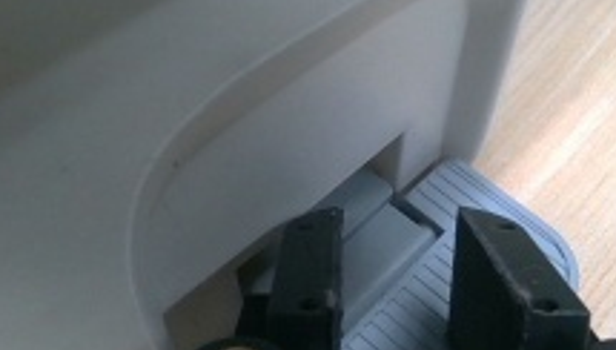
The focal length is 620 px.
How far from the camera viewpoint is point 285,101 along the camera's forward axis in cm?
7.0

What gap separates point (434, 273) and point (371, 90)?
35mm

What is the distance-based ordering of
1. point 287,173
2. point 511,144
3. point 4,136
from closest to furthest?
point 4,136
point 287,173
point 511,144

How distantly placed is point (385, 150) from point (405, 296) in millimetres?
24

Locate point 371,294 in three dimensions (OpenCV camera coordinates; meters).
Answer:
(0.010, 0.019, 0.098)

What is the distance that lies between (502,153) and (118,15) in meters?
0.122

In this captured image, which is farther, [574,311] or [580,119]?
[580,119]

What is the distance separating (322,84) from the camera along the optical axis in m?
0.073

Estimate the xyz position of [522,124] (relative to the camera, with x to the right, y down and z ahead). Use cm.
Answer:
(5.6, -1.3, 15.9)

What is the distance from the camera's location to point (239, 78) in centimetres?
6.2

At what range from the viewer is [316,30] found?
0.065 m

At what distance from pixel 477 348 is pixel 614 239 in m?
0.068

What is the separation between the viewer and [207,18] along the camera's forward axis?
55mm

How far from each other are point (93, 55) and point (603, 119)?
144 millimetres

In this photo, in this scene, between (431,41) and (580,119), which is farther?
(580,119)

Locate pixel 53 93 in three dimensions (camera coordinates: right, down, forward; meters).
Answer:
(-0.019, -0.006, 0.048)

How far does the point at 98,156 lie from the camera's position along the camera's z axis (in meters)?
0.055

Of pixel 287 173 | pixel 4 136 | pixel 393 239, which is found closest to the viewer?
pixel 4 136

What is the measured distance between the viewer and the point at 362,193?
0.107 meters

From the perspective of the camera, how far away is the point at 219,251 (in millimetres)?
79

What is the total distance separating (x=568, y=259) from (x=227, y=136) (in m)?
0.081

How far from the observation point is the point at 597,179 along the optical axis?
0.476 feet

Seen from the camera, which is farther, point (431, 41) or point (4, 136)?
point (431, 41)
